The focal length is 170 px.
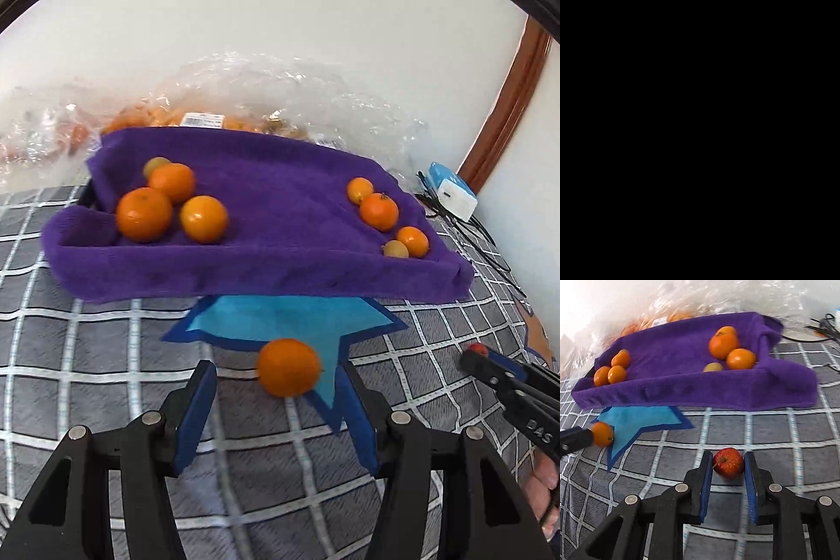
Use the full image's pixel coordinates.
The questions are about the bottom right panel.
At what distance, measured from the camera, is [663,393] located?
18.6 cm

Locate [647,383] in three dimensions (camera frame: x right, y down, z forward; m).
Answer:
(-0.061, -0.040, 0.181)

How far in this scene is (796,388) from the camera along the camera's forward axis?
142mm

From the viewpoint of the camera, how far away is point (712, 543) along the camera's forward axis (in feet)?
0.316

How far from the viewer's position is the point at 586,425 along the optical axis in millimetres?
226

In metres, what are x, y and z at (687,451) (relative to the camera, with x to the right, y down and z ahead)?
(-0.012, 0.030, 0.154)

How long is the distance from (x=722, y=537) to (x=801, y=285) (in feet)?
1.510

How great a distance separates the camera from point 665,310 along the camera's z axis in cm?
37.7

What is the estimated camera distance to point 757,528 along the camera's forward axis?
3.78 inches

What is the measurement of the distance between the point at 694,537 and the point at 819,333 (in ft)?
1.282

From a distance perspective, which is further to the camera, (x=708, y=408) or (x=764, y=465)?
(x=708, y=408)

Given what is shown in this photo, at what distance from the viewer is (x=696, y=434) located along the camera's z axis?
16.3 centimetres

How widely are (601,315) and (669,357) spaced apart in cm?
50.0

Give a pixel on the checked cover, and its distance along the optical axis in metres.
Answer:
[806,460], 0.114 metres

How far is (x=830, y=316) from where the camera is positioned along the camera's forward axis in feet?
0.901

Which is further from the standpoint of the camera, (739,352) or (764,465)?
(739,352)

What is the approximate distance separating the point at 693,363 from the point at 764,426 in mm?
145

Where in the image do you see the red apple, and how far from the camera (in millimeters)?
(728,463), 108 millimeters
